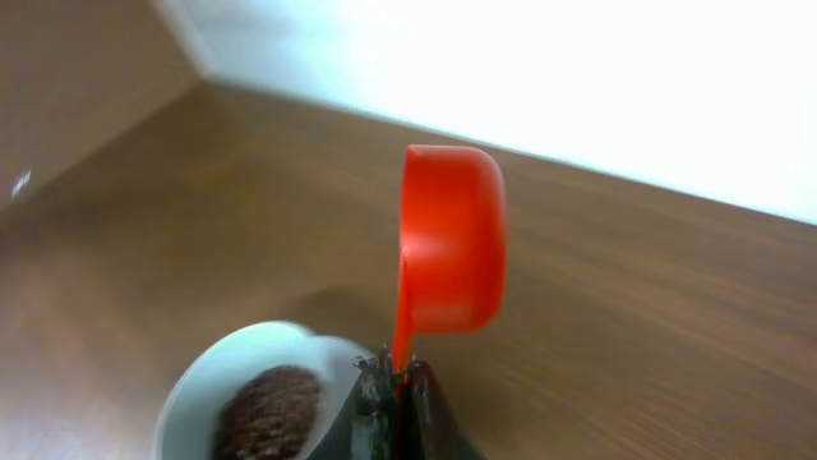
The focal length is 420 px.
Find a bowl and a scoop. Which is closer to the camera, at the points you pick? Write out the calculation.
Bowl: pixel (273, 344), depth ≈ 30.9 cm
Scoop: pixel (452, 208), depth ≈ 10.4 cm
Compare the depths: 10.4 < 30.9
Answer: scoop
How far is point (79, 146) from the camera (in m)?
0.80
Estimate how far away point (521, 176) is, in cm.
45.9
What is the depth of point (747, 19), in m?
0.28
